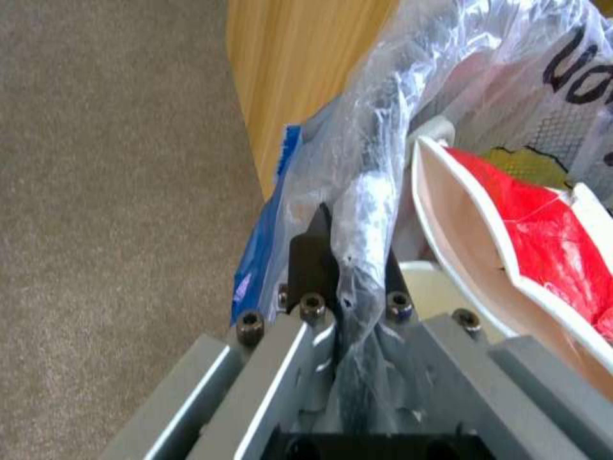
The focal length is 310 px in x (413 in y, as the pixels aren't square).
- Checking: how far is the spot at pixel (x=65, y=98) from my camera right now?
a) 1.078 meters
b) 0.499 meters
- b
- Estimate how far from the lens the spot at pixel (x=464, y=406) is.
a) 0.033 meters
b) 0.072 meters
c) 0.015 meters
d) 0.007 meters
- b
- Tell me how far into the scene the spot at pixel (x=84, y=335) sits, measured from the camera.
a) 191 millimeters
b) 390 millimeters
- b
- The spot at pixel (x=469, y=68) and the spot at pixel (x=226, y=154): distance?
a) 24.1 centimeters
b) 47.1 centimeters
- b
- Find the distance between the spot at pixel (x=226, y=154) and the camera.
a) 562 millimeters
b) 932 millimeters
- a
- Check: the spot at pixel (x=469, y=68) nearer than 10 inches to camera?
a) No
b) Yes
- b
